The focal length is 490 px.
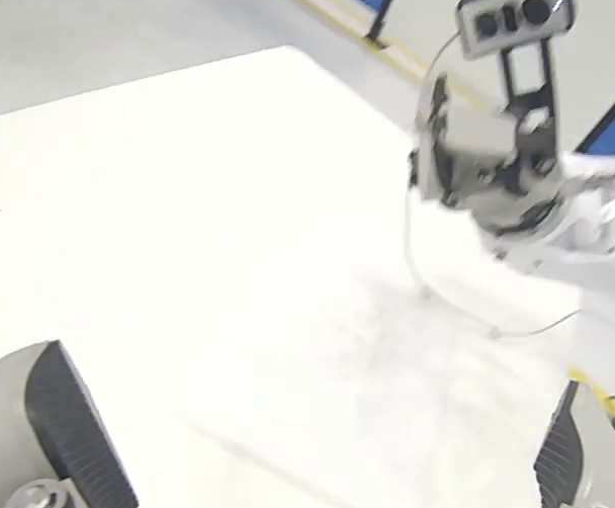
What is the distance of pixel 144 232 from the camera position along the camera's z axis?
1.390 ft

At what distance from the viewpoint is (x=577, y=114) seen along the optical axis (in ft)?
9.091

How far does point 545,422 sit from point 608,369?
66.41 inches

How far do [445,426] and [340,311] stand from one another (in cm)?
14.3

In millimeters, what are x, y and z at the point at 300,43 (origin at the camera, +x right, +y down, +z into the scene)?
(-30, -1075, 2772)

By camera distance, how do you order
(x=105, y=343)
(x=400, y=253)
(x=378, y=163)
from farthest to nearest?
1. (x=378, y=163)
2. (x=400, y=253)
3. (x=105, y=343)

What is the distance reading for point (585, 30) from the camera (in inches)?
101.84

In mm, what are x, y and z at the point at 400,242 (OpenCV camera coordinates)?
(108, -13, 578)

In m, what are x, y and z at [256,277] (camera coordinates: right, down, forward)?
(-0.045, 0.021, 0.440)

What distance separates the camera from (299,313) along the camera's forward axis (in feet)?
1.413

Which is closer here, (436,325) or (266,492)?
(266,492)

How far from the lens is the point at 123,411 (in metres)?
0.305

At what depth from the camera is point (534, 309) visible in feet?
2.020

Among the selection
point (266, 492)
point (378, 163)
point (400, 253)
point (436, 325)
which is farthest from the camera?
point (378, 163)

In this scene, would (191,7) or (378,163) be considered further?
(191,7)

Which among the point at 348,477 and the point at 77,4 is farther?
the point at 77,4

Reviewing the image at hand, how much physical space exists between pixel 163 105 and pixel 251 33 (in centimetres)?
222.4

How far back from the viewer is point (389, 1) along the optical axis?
297.1cm

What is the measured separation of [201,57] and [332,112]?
5.531 ft

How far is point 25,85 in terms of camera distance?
5.546 feet

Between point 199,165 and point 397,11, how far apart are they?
111.53 inches

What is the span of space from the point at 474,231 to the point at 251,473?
493 mm

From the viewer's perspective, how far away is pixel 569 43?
2643 mm
